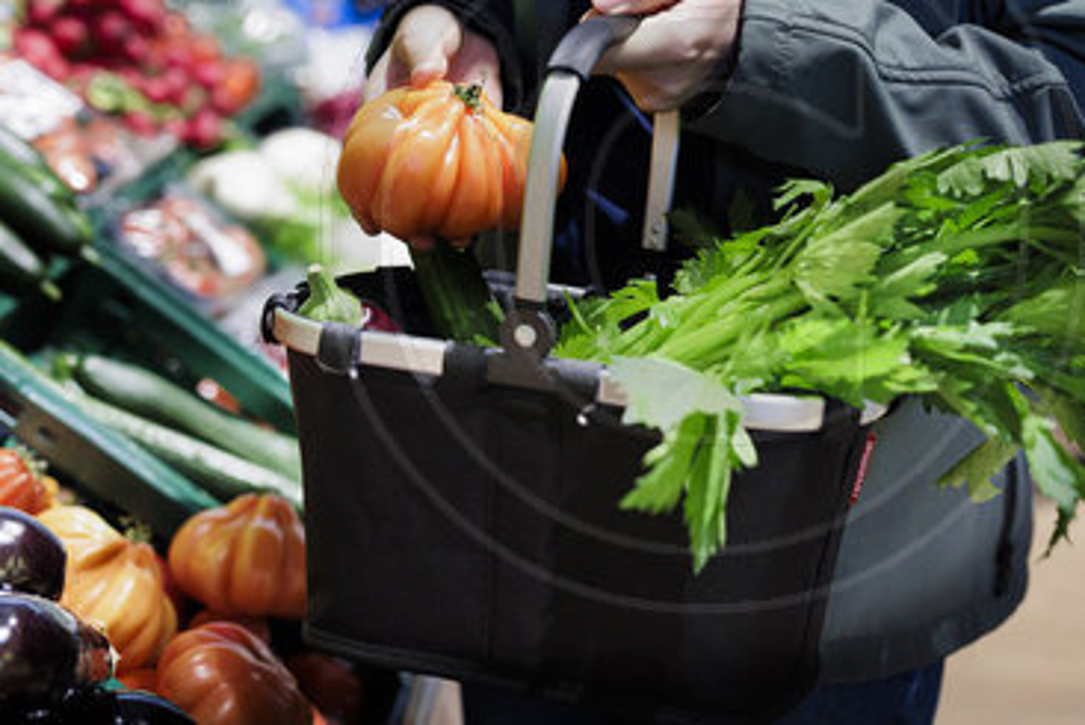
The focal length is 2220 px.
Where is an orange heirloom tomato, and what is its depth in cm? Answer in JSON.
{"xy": [433, 164], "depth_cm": 130.8}
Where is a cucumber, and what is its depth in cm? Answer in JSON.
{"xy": [190, 454], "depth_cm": 195.5}
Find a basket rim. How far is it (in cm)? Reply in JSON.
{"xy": [607, 386], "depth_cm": 120.1}
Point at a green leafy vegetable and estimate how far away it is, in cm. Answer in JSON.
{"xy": [912, 321], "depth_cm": 129.1}
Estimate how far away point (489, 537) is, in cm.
127.0
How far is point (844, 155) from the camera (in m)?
1.38
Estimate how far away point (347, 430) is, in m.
1.27
